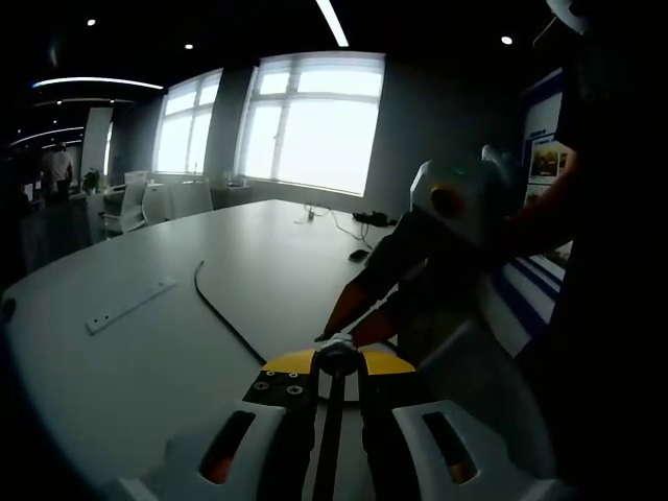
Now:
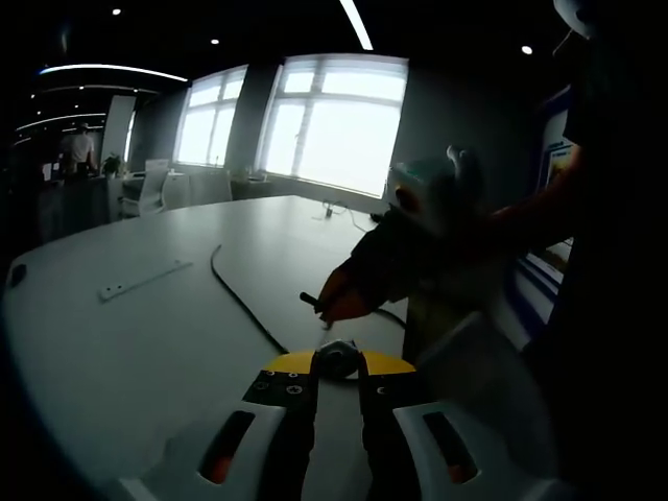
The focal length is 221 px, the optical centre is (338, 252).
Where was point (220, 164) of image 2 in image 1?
[199, 171]
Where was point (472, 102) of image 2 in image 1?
[450, 94]
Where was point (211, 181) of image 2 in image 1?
[191, 190]
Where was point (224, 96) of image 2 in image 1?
[200, 102]
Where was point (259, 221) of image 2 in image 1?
[241, 231]
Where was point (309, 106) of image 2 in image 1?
[286, 107]
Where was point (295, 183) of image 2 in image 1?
[275, 186]
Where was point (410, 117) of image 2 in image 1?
[388, 112]
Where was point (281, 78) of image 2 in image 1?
[256, 80]
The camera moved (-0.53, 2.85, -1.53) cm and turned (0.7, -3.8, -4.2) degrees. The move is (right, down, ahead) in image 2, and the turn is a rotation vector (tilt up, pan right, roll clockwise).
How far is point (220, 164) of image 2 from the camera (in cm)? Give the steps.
Same point in image 1: (199, 171)
Lens distortion: too large to triangulate
Depth by eye: about 307.4 cm
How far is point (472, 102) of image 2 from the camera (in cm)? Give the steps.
Same point in image 1: (450, 94)
Lens distortion: too large to triangulate
Depth by eye: about 158.2 cm
